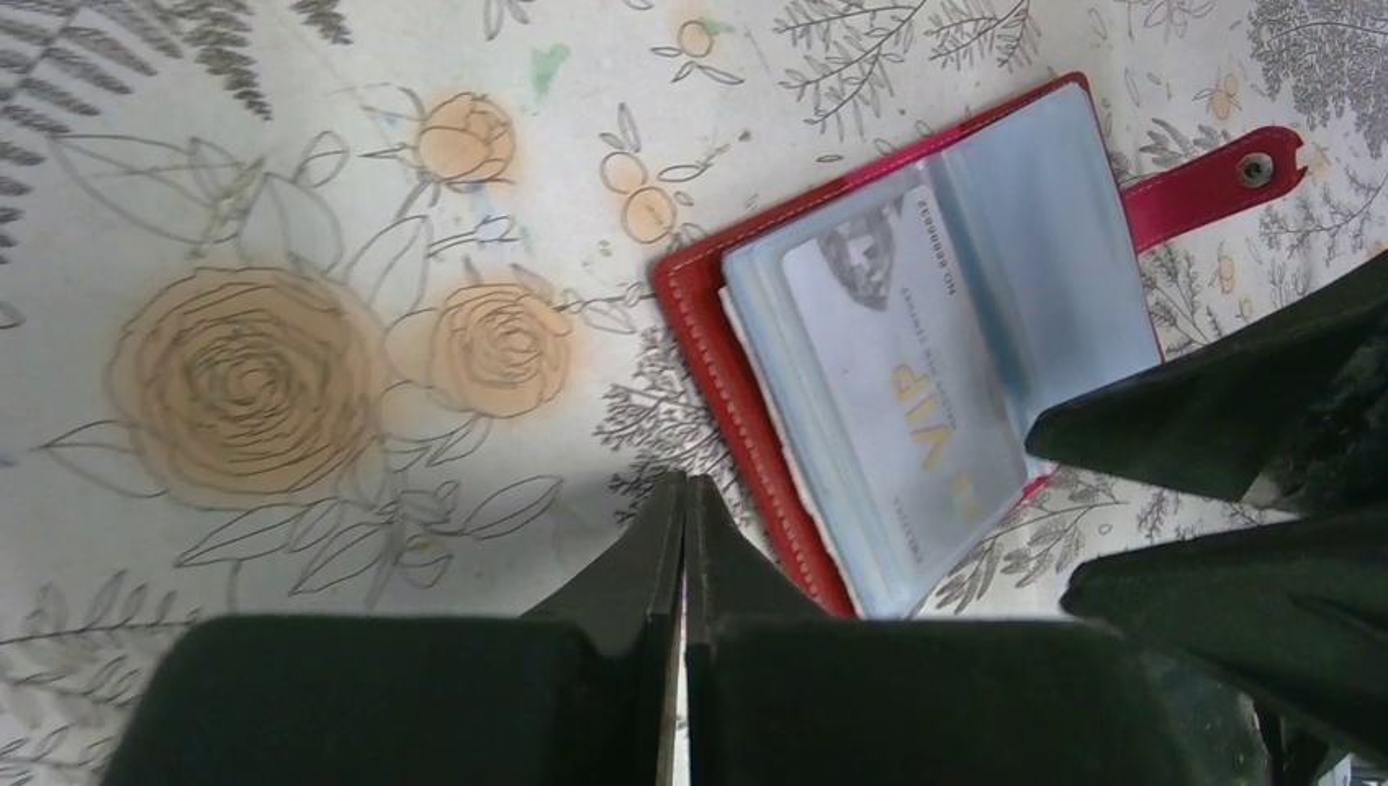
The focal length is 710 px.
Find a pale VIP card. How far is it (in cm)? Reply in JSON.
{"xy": [874, 279], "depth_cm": 16.5}
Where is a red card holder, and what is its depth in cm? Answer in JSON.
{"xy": [1246, 172], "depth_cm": 19.1}
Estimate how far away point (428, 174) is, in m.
0.13
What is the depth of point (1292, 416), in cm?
16.0
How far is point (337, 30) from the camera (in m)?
0.12
